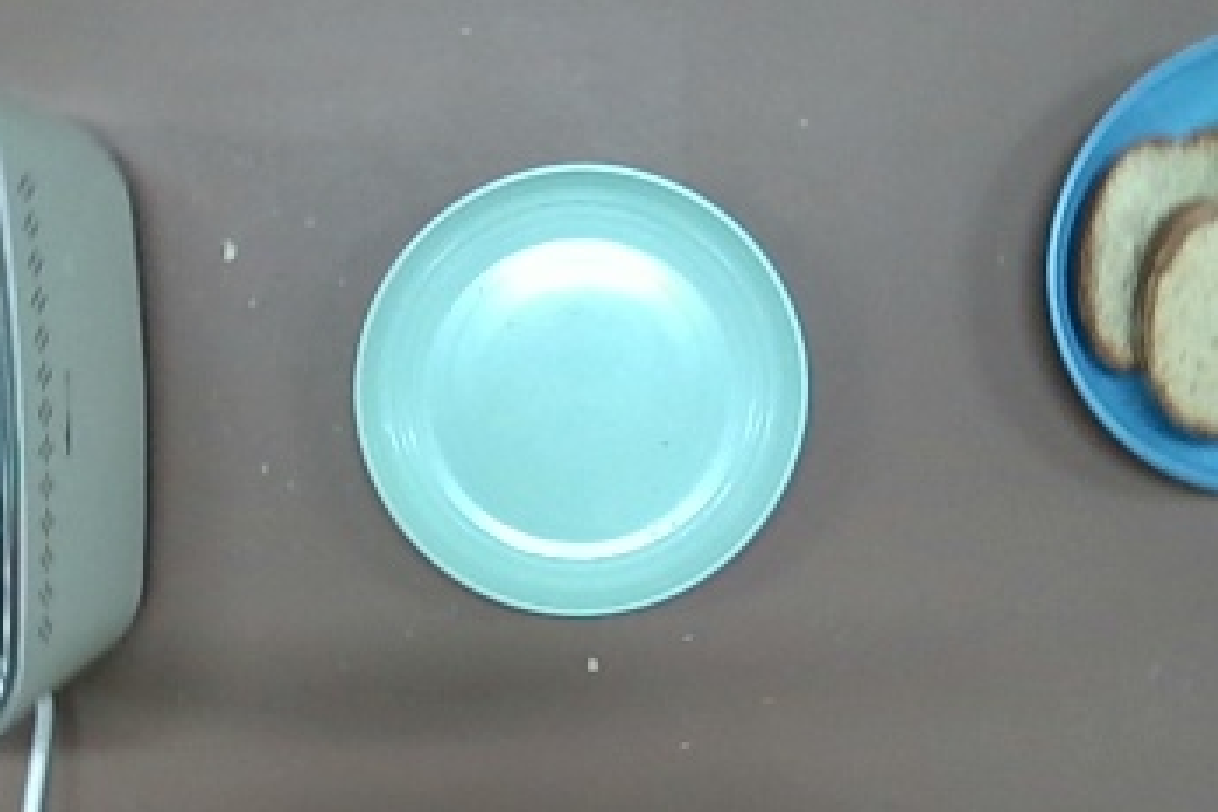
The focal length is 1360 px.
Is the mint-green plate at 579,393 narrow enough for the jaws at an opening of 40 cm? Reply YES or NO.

YES.

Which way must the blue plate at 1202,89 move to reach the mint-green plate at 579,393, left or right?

Left.

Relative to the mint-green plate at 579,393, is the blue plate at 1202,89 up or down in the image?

Up.

